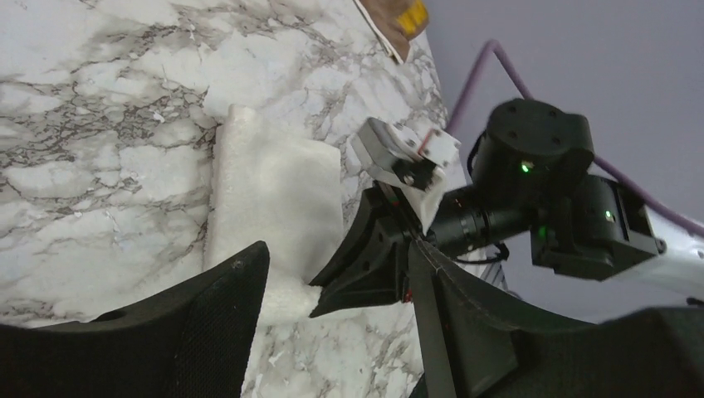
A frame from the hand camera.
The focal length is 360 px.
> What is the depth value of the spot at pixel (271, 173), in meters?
Around 0.329m.
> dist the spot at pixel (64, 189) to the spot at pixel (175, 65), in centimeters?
Around 13.1cm.
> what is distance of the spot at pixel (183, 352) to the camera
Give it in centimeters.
Around 7.4cm.
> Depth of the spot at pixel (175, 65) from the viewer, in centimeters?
Around 29.0cm.
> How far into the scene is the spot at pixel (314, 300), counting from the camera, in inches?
Around 12.1in.
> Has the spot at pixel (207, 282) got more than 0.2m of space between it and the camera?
No.
